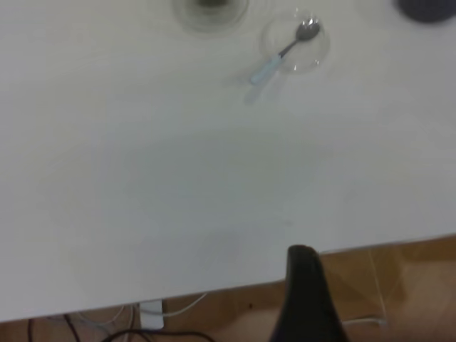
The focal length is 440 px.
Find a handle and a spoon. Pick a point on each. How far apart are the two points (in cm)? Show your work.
Handle: pixel (271, 65), depth: about 55.9 cm
Spoon: pixel (309, 28), depth: about 57.6 cm
Difference across the image: about 7.3 cm
Depth difference = 57.6 - 55.9 = 1.7 cm
Total distance = sqrt(difference across the image^2 + depth difference^2) = sqrt(7.3^2 + 1.7^2) = 7.5 cm
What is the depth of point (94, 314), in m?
1.137
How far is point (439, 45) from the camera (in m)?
0.568
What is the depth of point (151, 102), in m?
0.544
